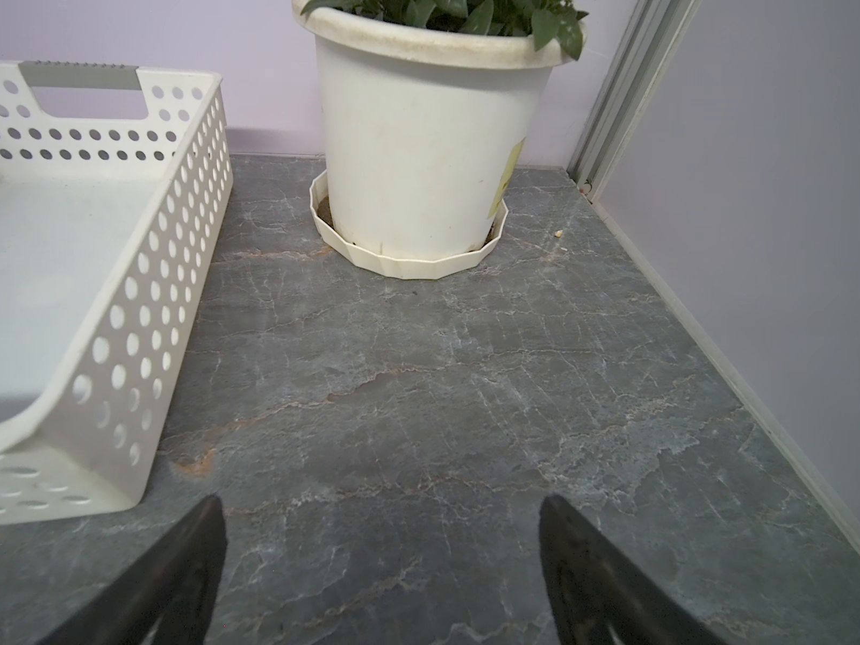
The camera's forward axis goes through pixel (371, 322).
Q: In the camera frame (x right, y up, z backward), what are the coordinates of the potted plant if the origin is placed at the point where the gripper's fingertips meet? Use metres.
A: (0.023, 0.151, -0.066)
